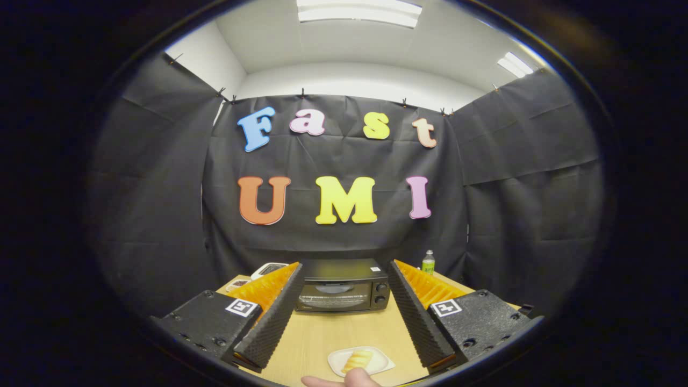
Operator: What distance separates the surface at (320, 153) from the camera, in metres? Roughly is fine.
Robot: Approximately 1.03 m.
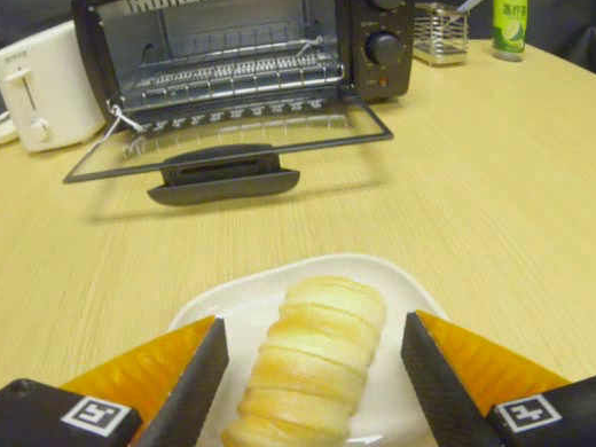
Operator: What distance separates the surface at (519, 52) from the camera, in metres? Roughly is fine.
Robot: Approximately 0.46 m.
